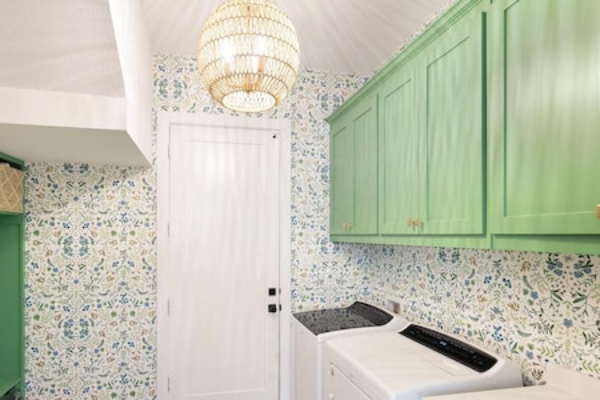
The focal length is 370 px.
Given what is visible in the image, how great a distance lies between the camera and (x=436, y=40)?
1661 mm

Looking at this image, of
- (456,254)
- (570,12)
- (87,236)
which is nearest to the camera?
(570,12)

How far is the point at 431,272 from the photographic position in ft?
7.40

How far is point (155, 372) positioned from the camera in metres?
2.50

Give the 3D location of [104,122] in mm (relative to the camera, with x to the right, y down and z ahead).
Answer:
(-922, -363, 1686)

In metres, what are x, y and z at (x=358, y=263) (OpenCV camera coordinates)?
(0.46, 0.52, 2.96)

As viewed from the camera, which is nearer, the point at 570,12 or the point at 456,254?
the point at 570,12

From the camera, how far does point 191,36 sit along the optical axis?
2468mm

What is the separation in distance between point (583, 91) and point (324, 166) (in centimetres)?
201

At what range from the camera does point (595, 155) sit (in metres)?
1.00

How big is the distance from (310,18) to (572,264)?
1856 millimetres

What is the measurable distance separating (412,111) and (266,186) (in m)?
1.32

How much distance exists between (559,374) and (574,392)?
0.08 metres

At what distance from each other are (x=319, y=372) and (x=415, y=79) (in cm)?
166

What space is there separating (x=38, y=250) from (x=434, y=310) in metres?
2.62

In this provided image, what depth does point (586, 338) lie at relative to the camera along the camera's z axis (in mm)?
1374

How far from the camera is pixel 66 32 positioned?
144 cm

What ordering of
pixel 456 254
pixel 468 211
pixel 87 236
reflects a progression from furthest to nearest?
pixel 87 236 → pixel 456 254 → pixel 468 211

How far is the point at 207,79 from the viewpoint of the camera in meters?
1.36

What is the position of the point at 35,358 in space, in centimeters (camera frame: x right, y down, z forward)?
(-182, 108, 231)

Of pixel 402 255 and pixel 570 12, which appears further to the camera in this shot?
pixel 402 255

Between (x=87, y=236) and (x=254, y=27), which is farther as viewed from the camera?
(x=87, y=236)

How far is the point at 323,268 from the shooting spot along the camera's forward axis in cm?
289
